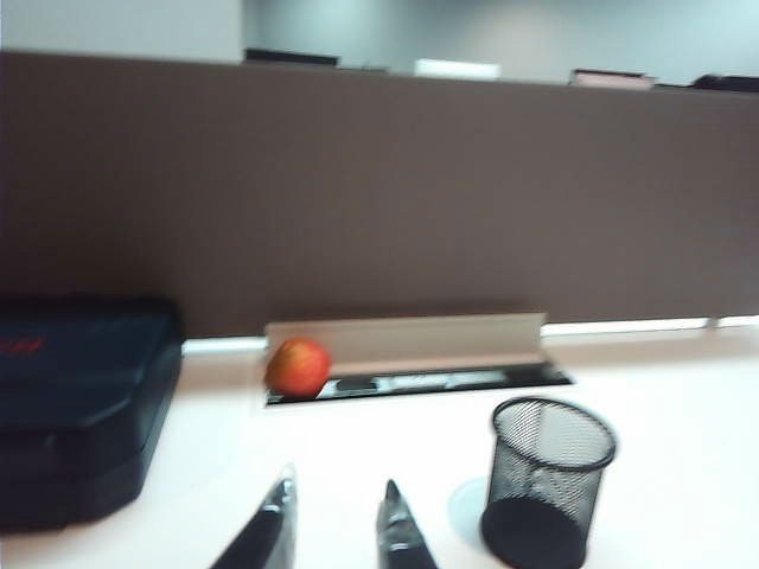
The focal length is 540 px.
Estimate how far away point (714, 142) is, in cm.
72.1
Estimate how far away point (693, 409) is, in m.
0.63
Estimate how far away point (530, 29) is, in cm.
392.9
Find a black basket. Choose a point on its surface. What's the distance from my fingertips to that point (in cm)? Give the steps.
Where the fingertips would meet: pixel (336, 501), depth: about 9.5 cm
Black basket: pixel (554, 449), depth: about 43.7 cm
Forward = object depth - fingertip depth = 43.7 - 9.5 = 34.2 cm
Right of the fingertips: about 14.2 cm
Down from the fingertips: about 9.5 cm
Total distance = sqrt(forward^2 + right^2 + down^2) = sqrt(34.2^2 + 14.2^2 + 9.5^2) = 38.2 cm
